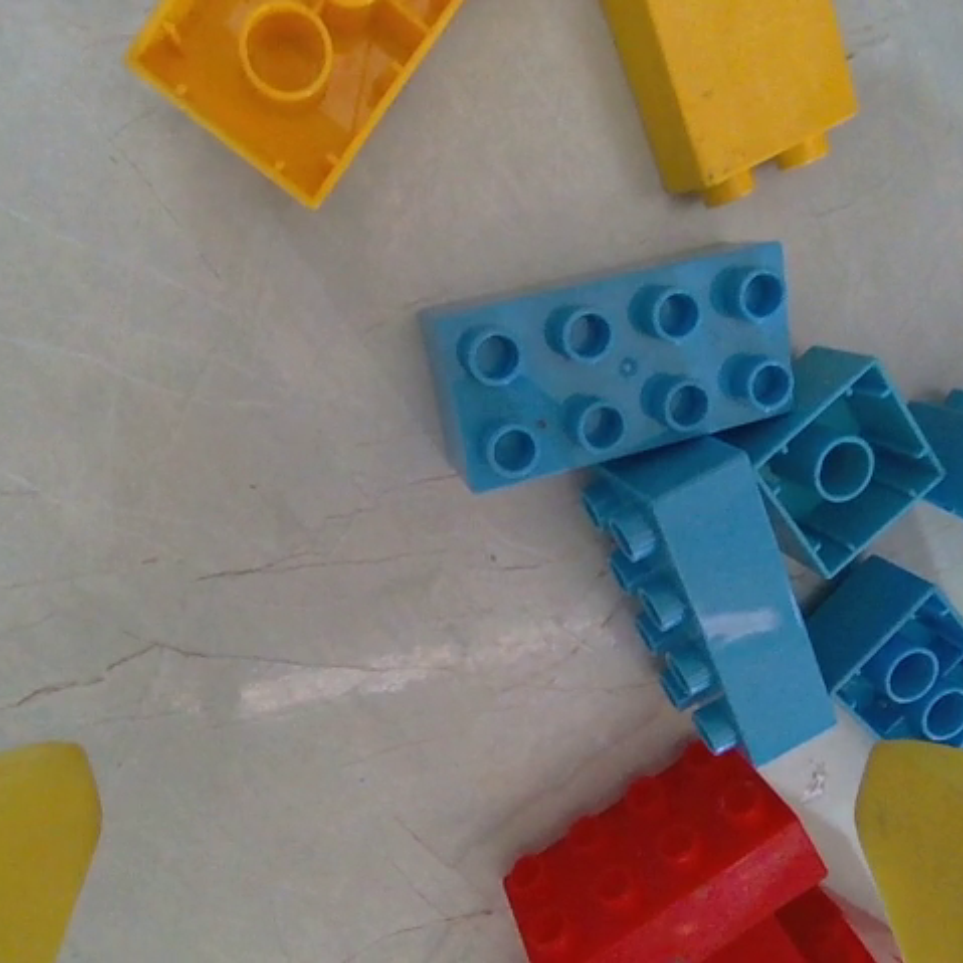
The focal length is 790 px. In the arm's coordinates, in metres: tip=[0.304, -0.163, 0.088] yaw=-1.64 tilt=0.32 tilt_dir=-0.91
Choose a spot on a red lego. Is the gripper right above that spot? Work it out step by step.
Red lego: pixel (658, 879)
Where the gripper would land: (389, 578)
Offset right in the picture ≈ 0.051 m
Offset up in the picture ≈ -0.064 m
Picture right, in the arm's axes = (cos(yaw), sin(yaw)) = (cos(-1.64), sin(-1.64)) = (-0.069, -0.998)
Picture up, in the arm's axes = (-sin(yaw), cos(yaw)) = (0.998, -0.069)
Move = offset right × picture right + offset up × picture up = 0.051 × (-0.069, -0.998) + (-0.064) × (0.998, -0.069) = (-0.067, -0.046) m
Target = tip + move = (0.304, -0.163) + (-0.067, -0.046) = (0.237, -0.209) m
Length of the move = √((-0.067)² + (-0.046)²) = 0.081 m
Lined up (within 0.02 m)? 0.081 ≥ 0.02, so no
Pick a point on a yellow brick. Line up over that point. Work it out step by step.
Yellow brick: pixel (744, 85)
Where the gripper would land: (389, 578)
Offset right in the picture ≈ 0.060 m
Offset up in the picture ≈ 0.089 m
Picture right, in the arm's axes = (cos(yaw), sin(yaw)) = (cos(-1.64), sin(-1.64)) = (-0.069, -0.998)
Picture up, in the arm's axes = (-sin(yaw), cos(yaw)) = (0.998, -0.069)
Move = offset right × picture right + offset up × picture up = 0.060 × (-0.069, -0.998) + 0.089 × (0.998, -0.069) = (0.085, -0.066) m
Target = tip + move = (0.304, -0.163) + (0.085, -0.066) = (0.389, -0.229) m
Length of the move = √(0.085² + (-0.066)²) = 0.108 m
Lined up before moving (within 0.02 m)? 0.108 ≥ 0.02, so no
